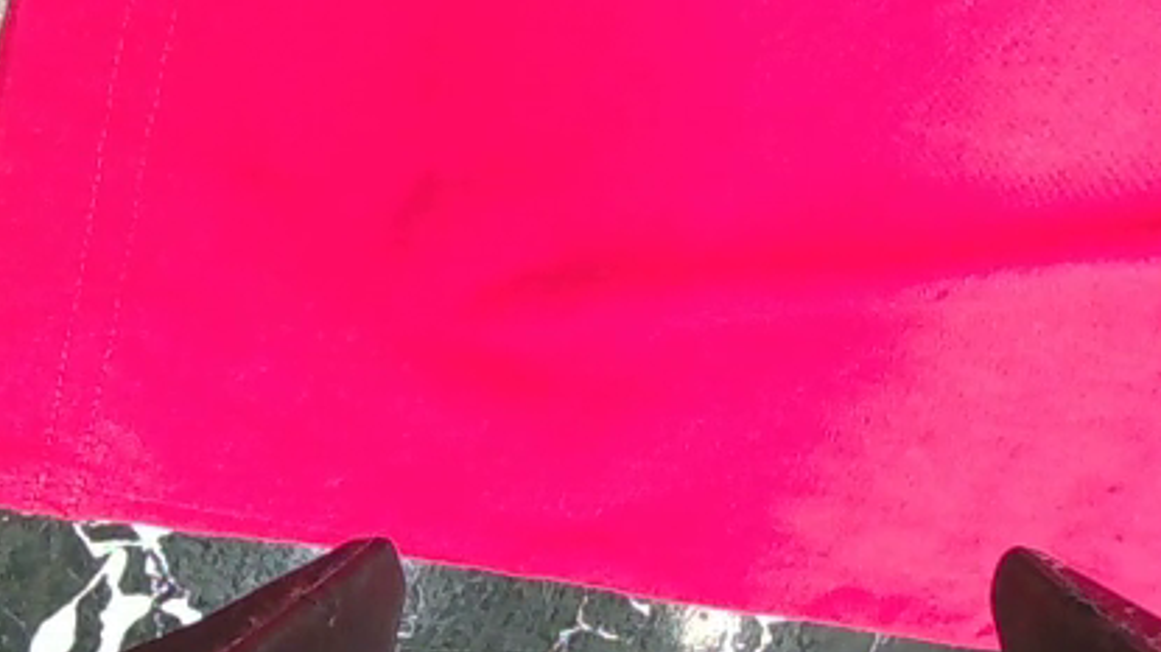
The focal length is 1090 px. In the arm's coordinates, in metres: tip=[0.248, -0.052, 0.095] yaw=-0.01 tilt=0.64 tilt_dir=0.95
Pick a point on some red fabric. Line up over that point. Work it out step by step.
Red fabric: at (725, 174)
Spot straight below the gripper: (534, 388)
Error right in the image ≈ 0.042 m
Error up in the image ≈ 0.041 m
Image right, in the arm's axes = (cos(yaw), sin(yaw)) = (cos(-0.01), sin(-0.01)) = (1.000, -0.010)
Image up, in the arm's axes = (-sin(yaw), cos(yaw)) = (0.010, 1.000)
Move = error right × image right + error up × image up = 0.042 × (1.000, -0.010) + 0.041 × (0.010, 1.000) = (0.042, 0.041) m
New position = tip + move = (0.248, -0.052) + (0.042, 0.041) = (0.290, -0.011) m
Distance to move = √(0.042² + 0.041²) = 0.059 m
Lined up before moving (within 0.02 m)? 0.059 ≥ 0.02, so no
